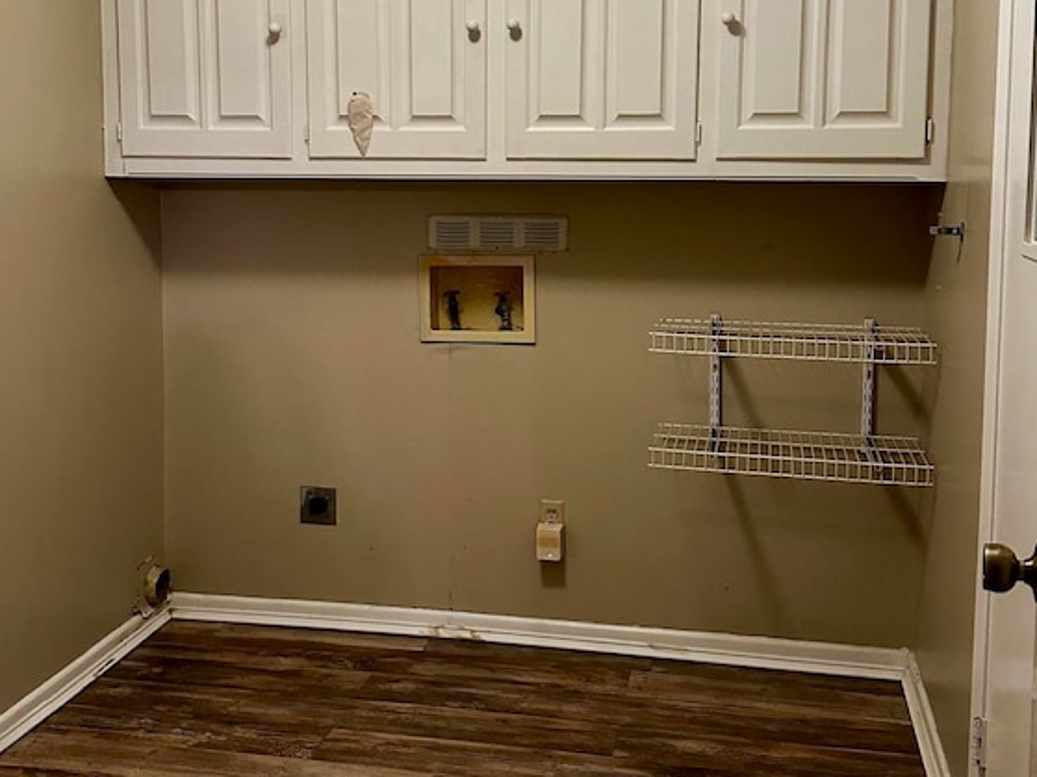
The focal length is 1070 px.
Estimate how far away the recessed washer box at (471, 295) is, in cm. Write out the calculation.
Edge pixels: (420, 300), (535, 300)
True size: about 32.6 cm
Apparent size = 535 - 420 = 115 px
Depth = focal length * true size / apparent size = 1070 * 32.6 / 115 = 303.3 cm
